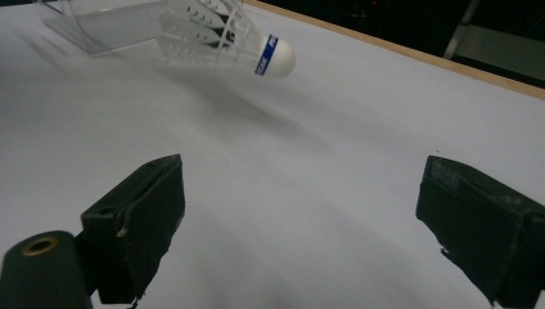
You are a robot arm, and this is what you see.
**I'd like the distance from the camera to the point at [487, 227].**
Roughly 2.6in.

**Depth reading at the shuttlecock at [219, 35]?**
Roughly 7.1in.

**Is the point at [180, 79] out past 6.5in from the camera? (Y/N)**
Y.

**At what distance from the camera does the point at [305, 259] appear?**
Roughly 6.2in.

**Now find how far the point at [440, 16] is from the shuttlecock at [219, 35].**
Roughly 75.0in.

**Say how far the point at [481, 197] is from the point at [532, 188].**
Roughly 7.9in.

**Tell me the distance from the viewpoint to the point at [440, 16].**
Roughly 63.7in.

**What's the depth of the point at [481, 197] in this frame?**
Roughly 2.7in.

